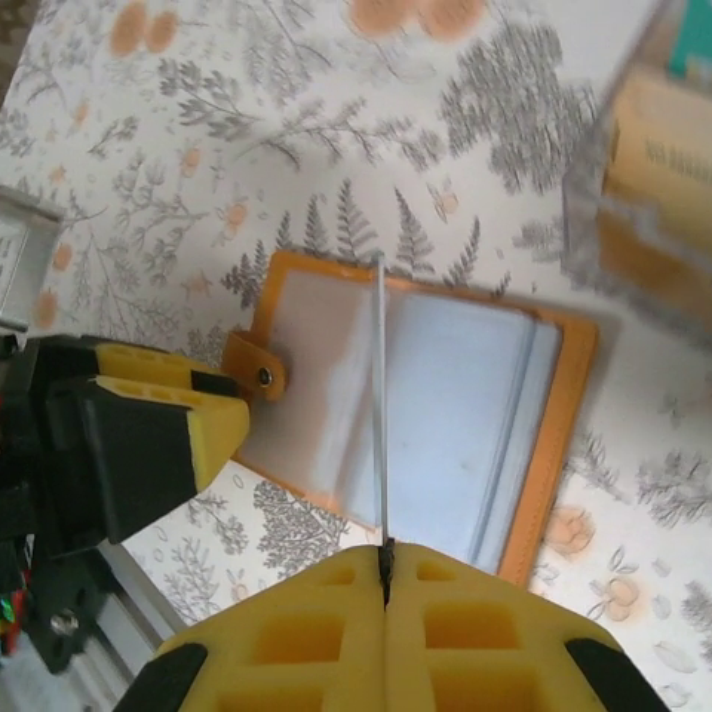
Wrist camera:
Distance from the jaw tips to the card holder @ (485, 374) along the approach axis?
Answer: About 11.9 cm.
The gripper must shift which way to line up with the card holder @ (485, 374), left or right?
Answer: Right.
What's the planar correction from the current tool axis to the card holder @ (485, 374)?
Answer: 4.0 cm to the right, 2.4 cm down.
